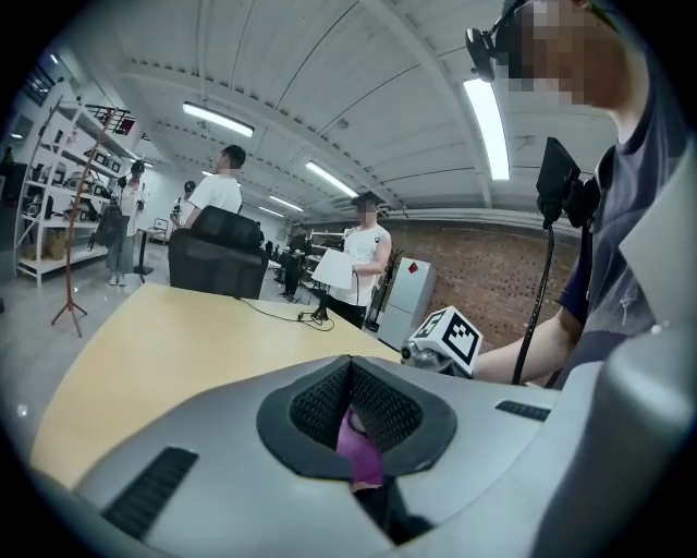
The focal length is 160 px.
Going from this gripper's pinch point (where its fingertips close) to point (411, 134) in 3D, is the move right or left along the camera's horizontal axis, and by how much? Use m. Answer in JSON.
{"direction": "right", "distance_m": 0.782}

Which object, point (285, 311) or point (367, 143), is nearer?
point (285, 311)

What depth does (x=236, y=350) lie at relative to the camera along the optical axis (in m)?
0.366

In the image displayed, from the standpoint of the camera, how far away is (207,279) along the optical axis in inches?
25.37

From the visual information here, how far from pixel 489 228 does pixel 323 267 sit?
3040 millimetres

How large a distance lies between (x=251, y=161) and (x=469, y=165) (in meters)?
4.306

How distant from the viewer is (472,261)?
7.947 ft

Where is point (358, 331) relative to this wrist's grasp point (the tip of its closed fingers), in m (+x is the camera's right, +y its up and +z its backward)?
(0.044, -0.230, -0.721)

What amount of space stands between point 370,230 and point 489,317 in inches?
96.73

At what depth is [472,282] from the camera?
7.777ft

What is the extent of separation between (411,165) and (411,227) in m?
1.465

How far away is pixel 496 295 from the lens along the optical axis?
205.2 cm

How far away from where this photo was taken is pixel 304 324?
708mm

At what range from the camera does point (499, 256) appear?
2098 millimetres

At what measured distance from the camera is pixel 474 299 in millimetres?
2296

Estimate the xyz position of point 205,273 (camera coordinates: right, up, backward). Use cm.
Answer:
(-68.1, 2.2, -63.6)

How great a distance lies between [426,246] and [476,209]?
1.175 m

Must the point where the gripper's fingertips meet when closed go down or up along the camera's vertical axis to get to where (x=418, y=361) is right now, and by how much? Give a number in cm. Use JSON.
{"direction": "down", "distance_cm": 5.5}

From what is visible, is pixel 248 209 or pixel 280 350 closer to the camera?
pixel 280 350

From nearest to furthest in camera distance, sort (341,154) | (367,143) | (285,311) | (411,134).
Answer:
(285,311) < (411,134) < (367,143) < (341,154)

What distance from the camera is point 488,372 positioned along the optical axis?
0.167 metres

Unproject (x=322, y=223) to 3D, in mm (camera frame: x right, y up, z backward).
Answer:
(-864, 1791, -5298)

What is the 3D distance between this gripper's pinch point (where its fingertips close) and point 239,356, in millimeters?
398

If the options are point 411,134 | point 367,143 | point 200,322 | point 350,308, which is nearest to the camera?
point 200,322

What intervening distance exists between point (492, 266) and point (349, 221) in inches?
149.58

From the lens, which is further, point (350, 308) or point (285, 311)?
point (350, 308)

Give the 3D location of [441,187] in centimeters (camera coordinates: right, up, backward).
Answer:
(164.2, 158.9, -247.7)
